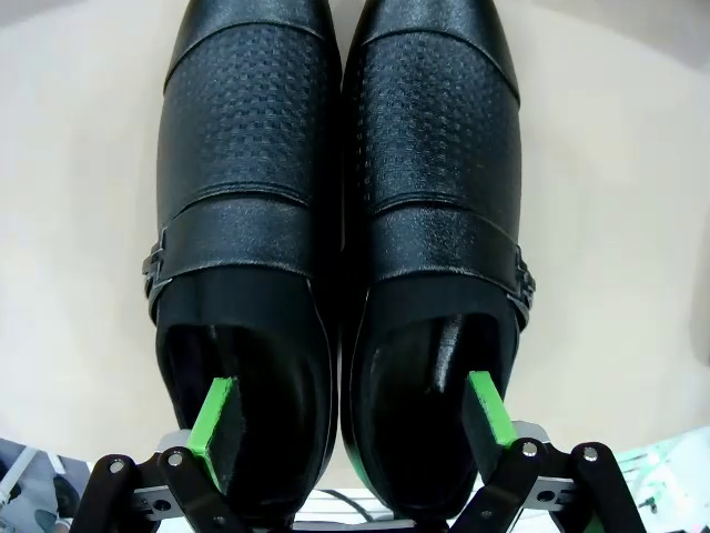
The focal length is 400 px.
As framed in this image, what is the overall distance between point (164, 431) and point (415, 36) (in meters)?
0.28

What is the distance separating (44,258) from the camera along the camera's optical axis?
0.661ft

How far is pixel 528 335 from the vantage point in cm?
23.5

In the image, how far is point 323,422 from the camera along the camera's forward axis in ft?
0.44

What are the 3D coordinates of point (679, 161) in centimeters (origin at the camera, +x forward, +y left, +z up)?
(20.5, -22.7, 7.7)

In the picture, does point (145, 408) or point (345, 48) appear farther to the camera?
point (145, 408)

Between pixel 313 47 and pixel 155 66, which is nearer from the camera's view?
pixel 313 47

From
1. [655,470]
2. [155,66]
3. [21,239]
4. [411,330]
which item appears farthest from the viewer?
[655,470]

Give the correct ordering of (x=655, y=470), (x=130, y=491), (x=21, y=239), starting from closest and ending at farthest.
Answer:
(x=130, y=491)
(x=21, y=239)
(x=655, y=470)

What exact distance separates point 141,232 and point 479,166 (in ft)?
0.58

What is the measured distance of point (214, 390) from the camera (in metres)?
0.12

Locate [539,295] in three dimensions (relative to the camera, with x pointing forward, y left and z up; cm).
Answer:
(22.7, -11.4, -1.4)

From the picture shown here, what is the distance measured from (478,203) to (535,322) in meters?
0.13

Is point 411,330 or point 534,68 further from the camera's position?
point 534,68

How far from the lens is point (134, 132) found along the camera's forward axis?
18.5 cm

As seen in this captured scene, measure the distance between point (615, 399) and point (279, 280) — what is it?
0.944 ft

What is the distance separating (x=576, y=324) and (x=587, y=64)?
0.16 meters

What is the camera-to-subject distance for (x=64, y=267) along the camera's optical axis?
8.05 inches

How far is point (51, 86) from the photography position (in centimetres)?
17.0

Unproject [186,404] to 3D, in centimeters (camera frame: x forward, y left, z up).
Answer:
(12.8, 5.8, -4.6)

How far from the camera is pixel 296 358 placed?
11.8 centimetres

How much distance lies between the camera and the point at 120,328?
219mm

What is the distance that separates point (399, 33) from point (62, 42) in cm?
19.5
